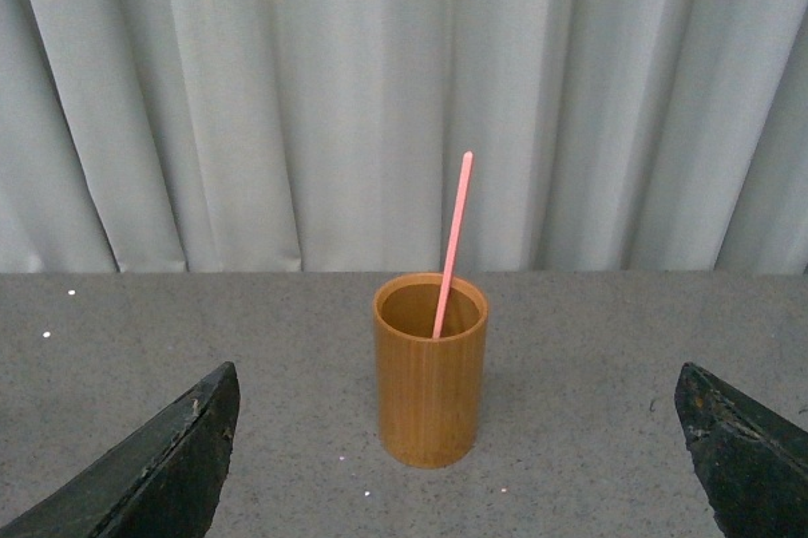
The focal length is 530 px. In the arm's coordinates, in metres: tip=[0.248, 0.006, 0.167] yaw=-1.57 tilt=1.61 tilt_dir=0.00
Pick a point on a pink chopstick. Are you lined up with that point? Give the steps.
Pink chopstick: at (470, 155)
Going straight down, the gripper lands: below the picture
Offset right in the picture ≈ 0.040 m
Offset up in the picture ≈ 0.309 m
Picture right, in the arm's axes = (cos(yaw), sin(yaw)) = (cos(-1.57), sin(-1.57)) = (0.001, -1.000)
Picture up, in the arm's axes = (-sin(yaw), cos(yaw)) = (1.000, 0.001)
Move = offset right × picture right + offset up × picture up = 0.040 × (0.001, -1.000) + 0.309 × (1.000, 0.001) = (0.309, -0.040) m
Target = tip + move = (0.248, 0.006) + (0.309, -0.040) = (0.557, -0.034) m
Distance to move = √(0.309² + (-0.040)²) = 0.312 m
Lined up (within 0.02 m)? 0.312 ≥ 0.02, so no
